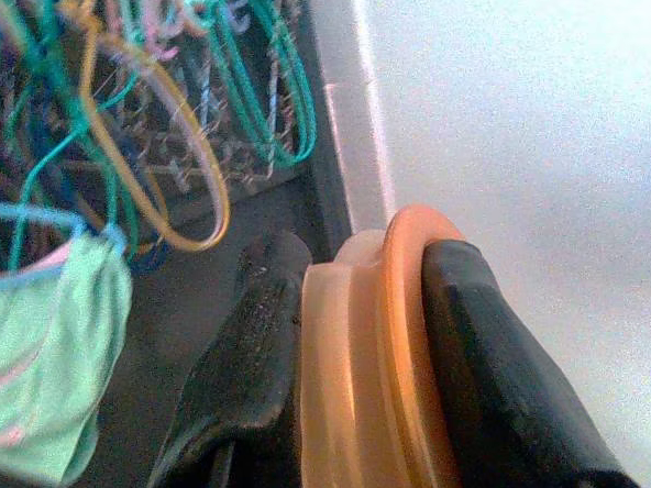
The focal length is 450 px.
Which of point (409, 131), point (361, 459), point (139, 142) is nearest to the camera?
point (361, 459)

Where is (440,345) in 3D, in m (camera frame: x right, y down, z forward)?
(0.017, 0.015, 0.067)

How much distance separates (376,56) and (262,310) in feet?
1.848

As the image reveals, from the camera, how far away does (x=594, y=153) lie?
417 mm

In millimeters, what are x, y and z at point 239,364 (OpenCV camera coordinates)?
(-12, 16, 60)

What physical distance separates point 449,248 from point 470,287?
16 millimetres

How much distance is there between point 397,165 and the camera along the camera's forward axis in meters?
0.618

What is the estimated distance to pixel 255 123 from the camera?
514mm

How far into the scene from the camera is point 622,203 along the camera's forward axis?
41.4 centimetres

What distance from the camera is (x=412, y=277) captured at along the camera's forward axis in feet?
0.268

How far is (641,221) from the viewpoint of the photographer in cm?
40.7

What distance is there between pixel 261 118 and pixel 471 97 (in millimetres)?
237

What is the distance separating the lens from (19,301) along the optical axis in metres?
0.317

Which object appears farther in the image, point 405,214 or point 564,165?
point 564,165

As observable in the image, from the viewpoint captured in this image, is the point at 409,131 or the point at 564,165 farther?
the point at 409,131

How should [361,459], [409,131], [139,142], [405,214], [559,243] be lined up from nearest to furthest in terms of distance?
1. [361,459]
2. [405,214]
3. [139,142]
4. [559,243]
5. [409,131]

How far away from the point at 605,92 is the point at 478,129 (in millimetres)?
133

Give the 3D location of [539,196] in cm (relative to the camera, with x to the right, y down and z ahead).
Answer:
(22.9, -5.1, 47.5)

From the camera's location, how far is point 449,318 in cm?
6.7

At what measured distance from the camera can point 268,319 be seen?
0.218ft

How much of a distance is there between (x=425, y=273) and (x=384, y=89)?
0.541 m

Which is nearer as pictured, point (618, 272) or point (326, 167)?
point (618, 272)

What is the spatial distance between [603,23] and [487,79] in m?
0.116
